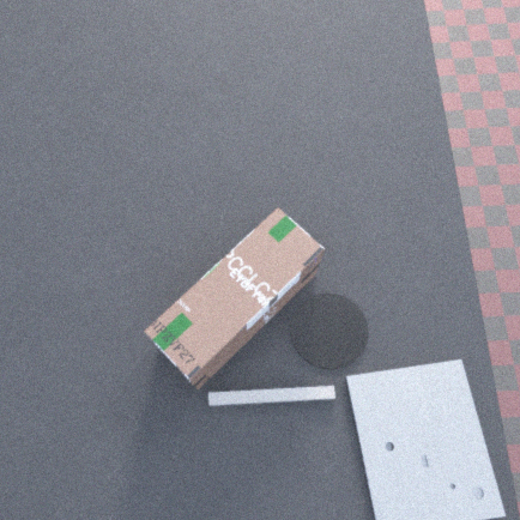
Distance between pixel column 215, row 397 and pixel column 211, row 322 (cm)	9.9
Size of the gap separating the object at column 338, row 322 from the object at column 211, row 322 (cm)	1.3
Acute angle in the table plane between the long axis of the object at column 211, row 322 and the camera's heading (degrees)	43
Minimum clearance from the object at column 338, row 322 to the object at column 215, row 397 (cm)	2.0
